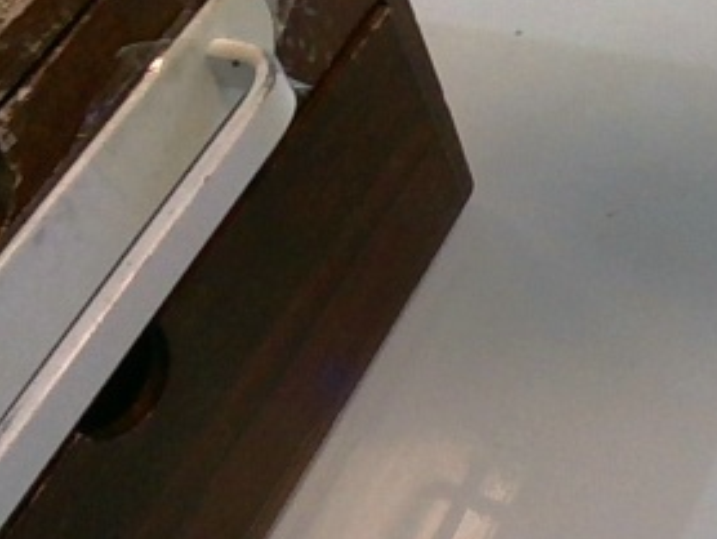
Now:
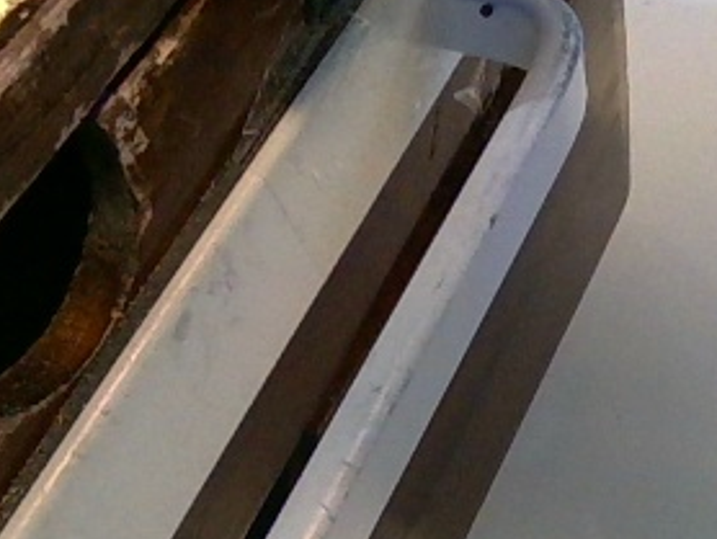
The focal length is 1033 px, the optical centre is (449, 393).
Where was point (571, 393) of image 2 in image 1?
[417, 334]
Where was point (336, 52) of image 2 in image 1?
[138, 91]
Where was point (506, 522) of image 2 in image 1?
[361, 424]
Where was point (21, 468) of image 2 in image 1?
out of view
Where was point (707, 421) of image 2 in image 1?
[510, 351]
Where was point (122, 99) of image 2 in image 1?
out of view
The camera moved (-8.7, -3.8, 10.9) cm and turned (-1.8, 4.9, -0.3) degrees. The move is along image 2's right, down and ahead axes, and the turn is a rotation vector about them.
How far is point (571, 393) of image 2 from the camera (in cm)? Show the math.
In image 1: (417, 334)
Lens distortion: small
Without the rotation = (417, 334) rotated by (1.8, -4.9, 0.3) degrees = (328, 300)
Disparity in x = 328 - 571 = -243 px
Pixels from centre = 328 - 449 = -121 px
Depth = (focal length × move right - pixels from centre × move ahead) / disparity = (1033 × (-8.7) - (-121) × 10.9) / (-243) = (-8987.1 - (-1318.9)) / (-243) = -7668.2 / (-243) = 31.6 cm
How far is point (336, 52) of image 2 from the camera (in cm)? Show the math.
In image 1: (138, 91)
Lens distortion: small
Without the rotation = (138, 91) rotated by (1.8, -4.9, 0.3) degrees = (37, 44)
Disparity in x = 37 - 336 = -299 px
Pixels from centre = 37 - 449 = -412 px
Depth = (focal length × move right - pixels from centre × move ahead) / disparity = (1033 × (-8.7) - (-412) × 10.9) / (-299) = (-8987.1 - (-4490.8)) / (-299) = -4496.3 / (-299) = 15.0 cm
